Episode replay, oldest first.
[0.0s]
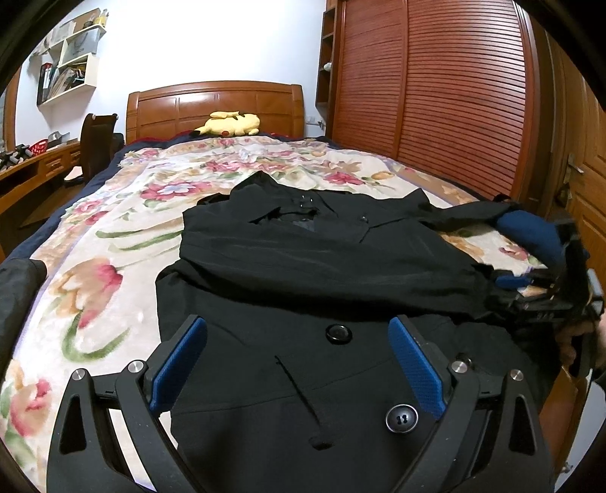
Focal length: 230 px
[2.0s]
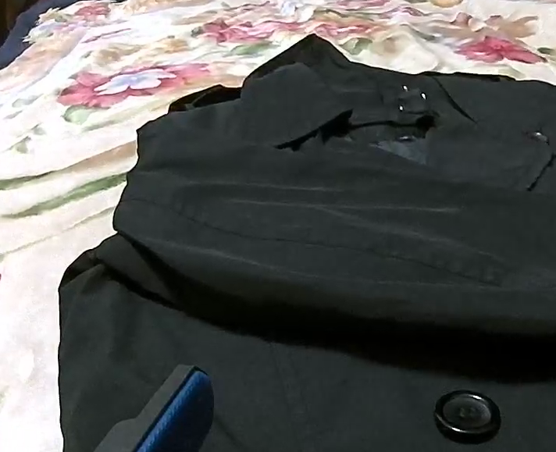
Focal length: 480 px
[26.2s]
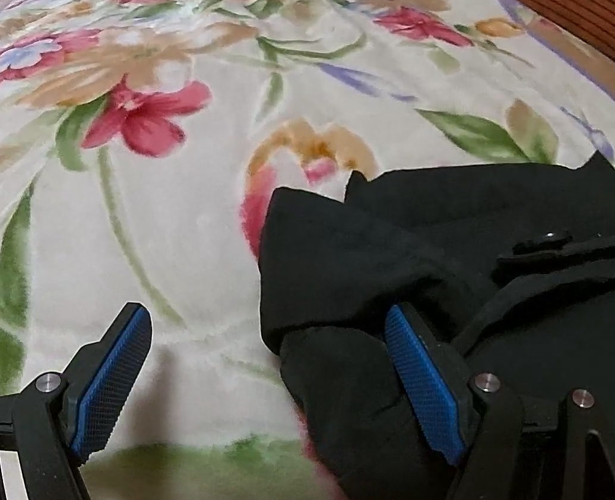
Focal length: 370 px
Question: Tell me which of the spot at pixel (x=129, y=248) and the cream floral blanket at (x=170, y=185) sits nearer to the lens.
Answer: spot at pixel (x=129, y=248)

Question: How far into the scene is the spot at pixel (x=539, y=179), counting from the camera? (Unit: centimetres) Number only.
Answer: 19.3

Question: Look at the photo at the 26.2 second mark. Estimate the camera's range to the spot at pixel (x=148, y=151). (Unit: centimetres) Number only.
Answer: 18.9

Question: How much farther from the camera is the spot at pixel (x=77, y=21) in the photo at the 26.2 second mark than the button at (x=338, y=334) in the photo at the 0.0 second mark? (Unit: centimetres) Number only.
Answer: 14.7

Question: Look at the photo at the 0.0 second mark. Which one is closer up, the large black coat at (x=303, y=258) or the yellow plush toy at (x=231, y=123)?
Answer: large black coat

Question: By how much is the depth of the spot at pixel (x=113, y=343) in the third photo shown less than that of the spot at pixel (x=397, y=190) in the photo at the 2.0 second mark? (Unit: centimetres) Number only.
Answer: 18.5

